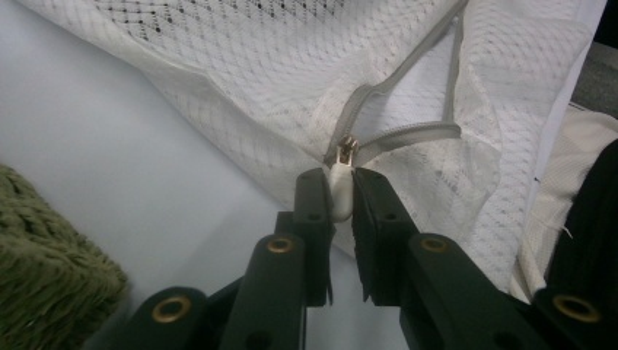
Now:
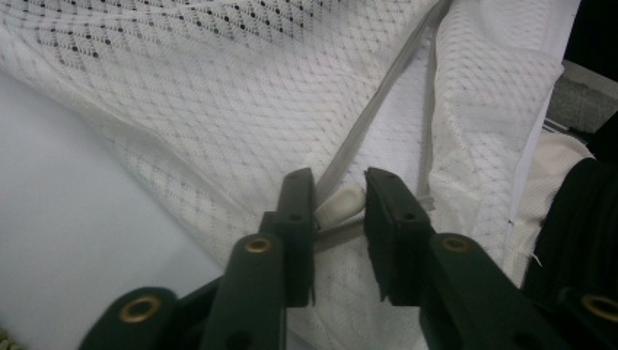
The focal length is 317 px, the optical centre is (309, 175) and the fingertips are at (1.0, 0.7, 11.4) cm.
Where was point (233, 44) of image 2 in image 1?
[273, 20]
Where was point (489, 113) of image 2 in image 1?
[513, 76]
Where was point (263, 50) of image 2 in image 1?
[297, 30]
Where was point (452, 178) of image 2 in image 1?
[474, 132]
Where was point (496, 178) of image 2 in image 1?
[522, 138]
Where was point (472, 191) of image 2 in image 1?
[495, 143]
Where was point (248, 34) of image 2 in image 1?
[286, 13]
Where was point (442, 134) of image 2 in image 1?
[464, 96]
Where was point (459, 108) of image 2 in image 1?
[483, 70]
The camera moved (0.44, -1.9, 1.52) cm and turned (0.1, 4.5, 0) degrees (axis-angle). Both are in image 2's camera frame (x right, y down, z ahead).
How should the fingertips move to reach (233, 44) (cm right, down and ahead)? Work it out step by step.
In image 1: (273, 20)
Lens distortion: small
With the camera's turn undone = (273, 20) rotated by (-0.1, -4.5, 0) degrees = (248, 19)
Disparity in y = 19 - 44 = -25 px
Pixels from centre = 19 - 175 = -156 px
Depth = (focal length * move down - pixels from centre * move ahead) / disparity = (317 * (-1.9) - (-156) * 1.52) / (-25) = (-602.3 - (-237.12)) / (-25) = -365.18 / (-25) = 14.6 cm
Right of the camera = (x - centre x) * depth / focal length = (233 - 309) * 14.6 / 317 = -3.5 cm
Down from the camera = (y - centre y) * depth / focal length = (44 - 175) * 14.6 / 317 = -6.0 cm
Offset = (right, down, depth) - fingertips = (-3.5, -6.0, 14.6) - (1.0, 0.7, 11.4) = (-4.5, -6.7, 3.2) cm
Between the fingers? no
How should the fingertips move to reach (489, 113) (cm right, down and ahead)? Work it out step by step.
In image 1: (513, 76)
Lens distortion: small
With the camera's turn undone = (513, 76) rotated by (-0.1, -4.5, 0) degrees = (479, 81)
Disparity in y = 81 - 113 = -32 px
Pixels from centre = 81 - 175 = -94 px
Depth = (focal length * move down - pixels from centre * move ahead) / disparity = (317 * (-1.9) - (-94) * 1.52) / (-32) = (-602.3 - (-142.88)) / (-32) = -459.42 / (-32) = 14.4 cm
Right of the camera = (x - centre x) * depth / focal length = (489 - 309) * 14.4 / 317 = 8.2 cm
Down from the camera = (y - centre y) * depth / focal length = (113 - 175) * 14.4 / 317 = -2.8 cm
Offset = (right, down, depth) - fingertips = (8.2, -2.8, 14.4) - (1.0, 0.7, 11.4) = (7.2, -3.5, 3.0) cm
Between the fingers? no
